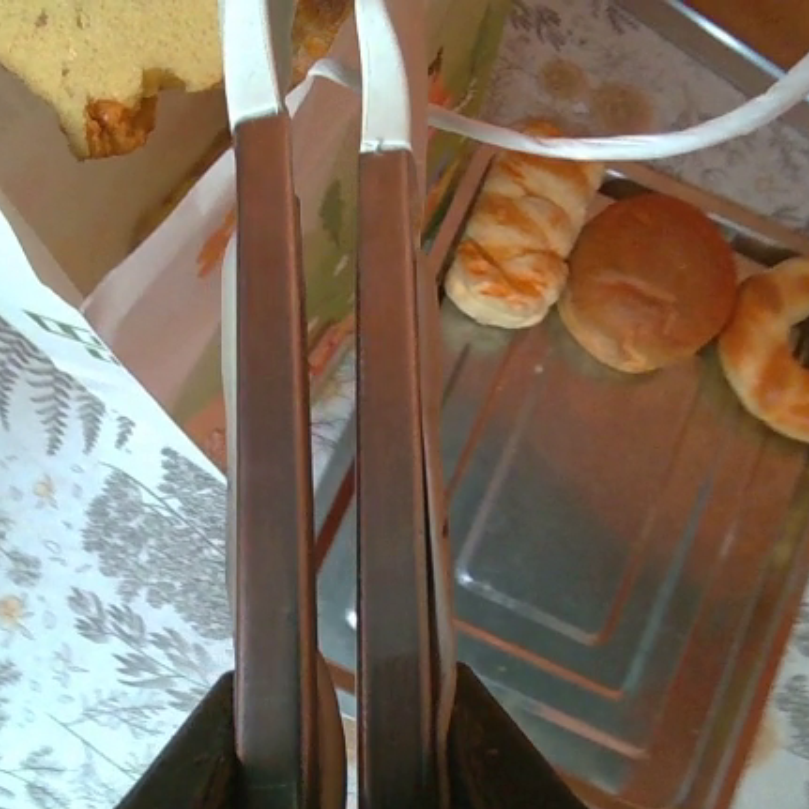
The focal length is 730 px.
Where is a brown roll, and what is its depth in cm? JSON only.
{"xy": [646, 282], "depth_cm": 37.1}
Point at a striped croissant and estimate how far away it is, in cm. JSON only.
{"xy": [520, 244], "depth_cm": 37.6}
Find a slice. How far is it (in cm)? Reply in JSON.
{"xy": [89, 47], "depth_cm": 16.4}
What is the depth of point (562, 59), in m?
0.44
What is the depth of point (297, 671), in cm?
7.5
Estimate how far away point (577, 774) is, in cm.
37.7
